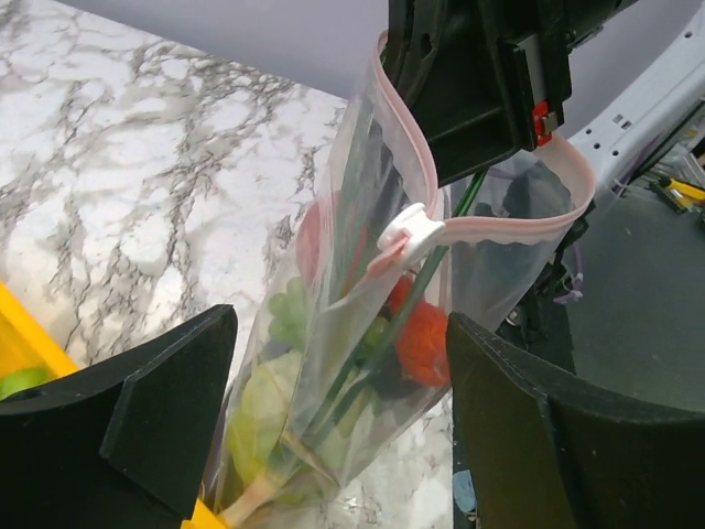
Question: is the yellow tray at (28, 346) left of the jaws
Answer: yes

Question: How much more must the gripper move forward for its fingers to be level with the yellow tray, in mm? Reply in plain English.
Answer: Roughly 65 mm ahead of the tips.

